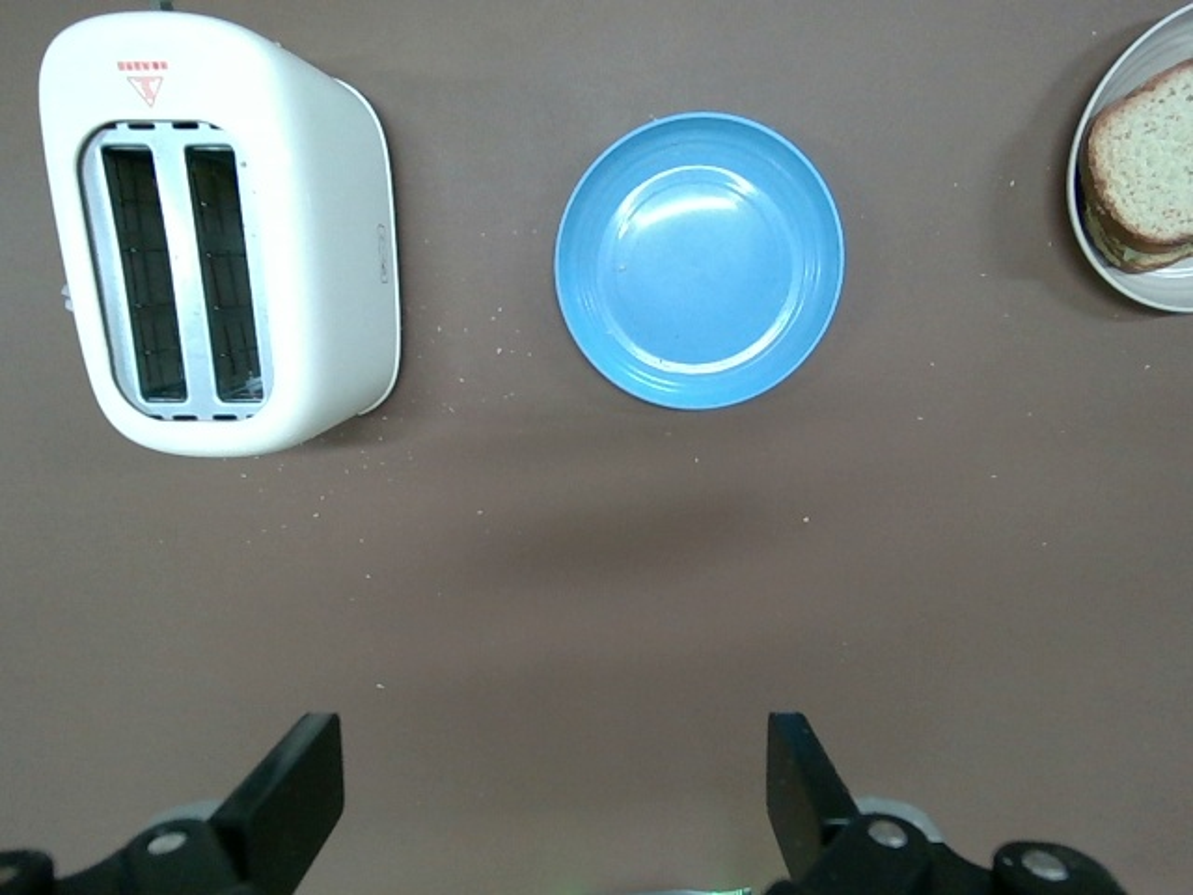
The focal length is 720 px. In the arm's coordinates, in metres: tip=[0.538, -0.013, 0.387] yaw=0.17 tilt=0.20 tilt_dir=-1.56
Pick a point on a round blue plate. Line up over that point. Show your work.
Round blue plate: pixel (701, 243)
Where the gripper would land: (605, 391)
Gap right in the picture ≈ 0.070 m
Gap up in the picture ≈ 0.106 m
Picture right, in the arm's axes = (cos(yaw), sin(yaw)) = (cos(0.17), sin(0.17)) = (0.986, 0.169)
Picture up, in the arm's axes = (-sin(yaw), cos(yaw)) = (-0.169, 0.986)
Move = gap right × picture right + gap up × picture up = 0.070 × (0.986, 0.169) + 0.106 × (-0.169, 0.986) = (0.051, 0.116) m
Goal = tip + move = (0.538, -0.013) + (0.051, 0.116) = (0.589, 0.103) m
Length of the move = √(0.051² + 0.116²) = 0.127 m
Lined up already (within 0.02 m)? 0.127 ≥ 0.02, so no
